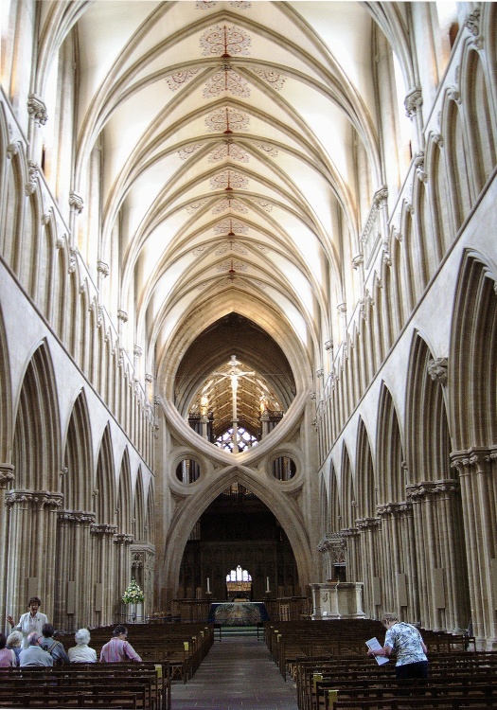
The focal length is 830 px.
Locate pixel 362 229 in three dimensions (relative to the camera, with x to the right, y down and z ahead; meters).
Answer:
(3.60, -3.97, 26.34)

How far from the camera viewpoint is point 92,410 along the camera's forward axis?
80.4ft

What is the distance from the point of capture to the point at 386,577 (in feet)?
78.4

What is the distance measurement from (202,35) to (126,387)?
519 inches

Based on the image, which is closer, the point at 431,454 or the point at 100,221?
the point at 431,454

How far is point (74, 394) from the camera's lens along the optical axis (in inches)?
863

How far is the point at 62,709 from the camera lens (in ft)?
18.8

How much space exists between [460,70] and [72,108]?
11821 millimetres

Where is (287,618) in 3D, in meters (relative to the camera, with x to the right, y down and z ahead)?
(1.61, 10.93, 34.50)

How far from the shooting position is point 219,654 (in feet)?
80.5

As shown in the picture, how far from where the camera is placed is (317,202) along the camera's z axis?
101 ft

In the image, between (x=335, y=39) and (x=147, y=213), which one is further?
(x=147, y=213)

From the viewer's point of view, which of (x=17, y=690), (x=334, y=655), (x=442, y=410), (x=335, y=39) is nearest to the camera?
(x=17, y=690)

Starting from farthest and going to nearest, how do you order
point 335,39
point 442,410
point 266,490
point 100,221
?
point 266,490, point 100,221, point 335,39, point 442,410

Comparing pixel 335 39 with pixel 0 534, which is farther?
pixel 335 39

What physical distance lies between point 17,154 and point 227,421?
45.2m

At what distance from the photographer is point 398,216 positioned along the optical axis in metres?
20.8

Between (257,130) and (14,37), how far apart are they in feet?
44.3

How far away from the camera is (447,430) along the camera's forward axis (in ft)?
63.0

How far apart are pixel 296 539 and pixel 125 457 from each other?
12368 mm

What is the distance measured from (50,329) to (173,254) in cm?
1695

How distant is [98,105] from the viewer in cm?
2258

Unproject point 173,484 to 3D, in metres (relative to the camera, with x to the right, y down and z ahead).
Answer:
(-3.68, 6.36, 40.97)
